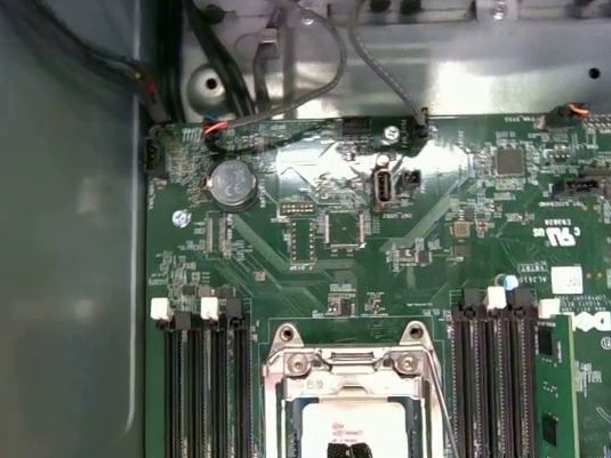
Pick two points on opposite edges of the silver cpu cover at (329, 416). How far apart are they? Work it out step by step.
True span ≈ 7.5 cm
Edge pixels: (265, 418), (441, 415)
Apparent span = √((441 − 265)² + (418 − 415)²) = 176 px
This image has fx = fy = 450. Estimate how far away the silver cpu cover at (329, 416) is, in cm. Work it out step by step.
Depth = focal length × true span / apparent span = 450 × 7.5 / 176 = 19.2 cm
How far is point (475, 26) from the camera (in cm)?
21.8
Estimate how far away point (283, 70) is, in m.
0.221
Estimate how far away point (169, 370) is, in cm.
19.3
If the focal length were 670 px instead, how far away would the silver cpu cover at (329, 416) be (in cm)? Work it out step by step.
Depth = focal length × true span / apparent span = 670 × 7.5 / 176 = 28.6 cm
